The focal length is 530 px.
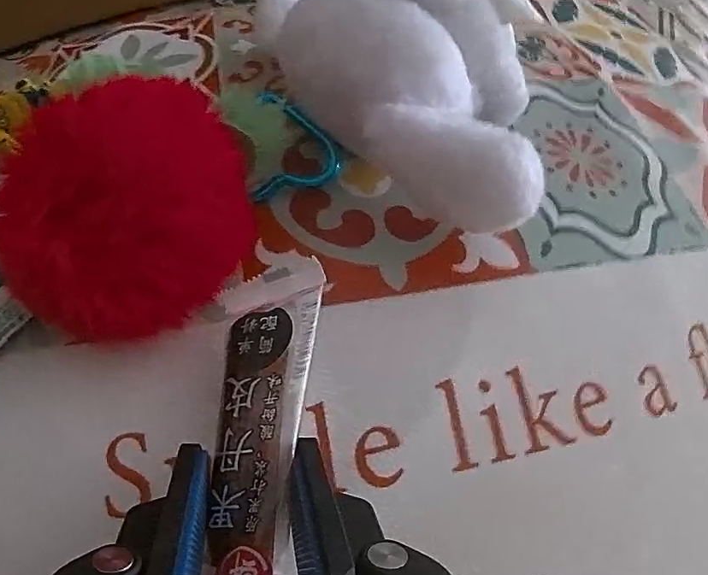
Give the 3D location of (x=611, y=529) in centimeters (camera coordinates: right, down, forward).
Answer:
(7.5, 6.4, 12.3)

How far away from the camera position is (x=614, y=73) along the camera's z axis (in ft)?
0.778

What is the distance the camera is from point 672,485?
130 millimetres

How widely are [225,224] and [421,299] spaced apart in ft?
0.206

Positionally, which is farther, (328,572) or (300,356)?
(300,356)

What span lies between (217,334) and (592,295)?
121 millimetres

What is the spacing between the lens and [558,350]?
5.98 inches

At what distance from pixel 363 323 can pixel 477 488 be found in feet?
0.188

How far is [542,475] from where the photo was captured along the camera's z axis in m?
0.131

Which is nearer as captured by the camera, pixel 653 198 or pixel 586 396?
pixel 586 396

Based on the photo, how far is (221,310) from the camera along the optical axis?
0.154 meters

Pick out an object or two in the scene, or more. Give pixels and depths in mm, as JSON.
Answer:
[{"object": "tabletop", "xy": [623, 545], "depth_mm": 121}, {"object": "brown snack bar", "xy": [260, 451], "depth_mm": 110}]

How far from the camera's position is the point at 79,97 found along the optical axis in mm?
125

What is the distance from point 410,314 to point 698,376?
0.103 metres

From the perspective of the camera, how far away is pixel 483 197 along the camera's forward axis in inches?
5.74

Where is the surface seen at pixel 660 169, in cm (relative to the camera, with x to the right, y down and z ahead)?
(13.7, -5.2, 20.0)

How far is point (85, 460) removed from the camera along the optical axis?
127mm
